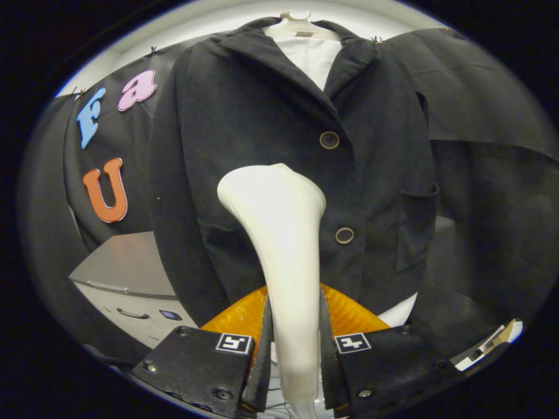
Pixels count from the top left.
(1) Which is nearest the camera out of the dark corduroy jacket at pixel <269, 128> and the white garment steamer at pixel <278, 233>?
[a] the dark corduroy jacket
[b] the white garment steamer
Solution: [b] the white garment steamer
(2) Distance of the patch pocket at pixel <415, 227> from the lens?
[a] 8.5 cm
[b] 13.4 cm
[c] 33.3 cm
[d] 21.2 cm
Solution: [d] 21.2 cm
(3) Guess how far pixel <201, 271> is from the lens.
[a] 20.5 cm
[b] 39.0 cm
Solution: [a] 20.5 cm
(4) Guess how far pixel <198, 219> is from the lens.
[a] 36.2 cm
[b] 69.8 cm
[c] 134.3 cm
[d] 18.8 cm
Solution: [d] 18.8 cm
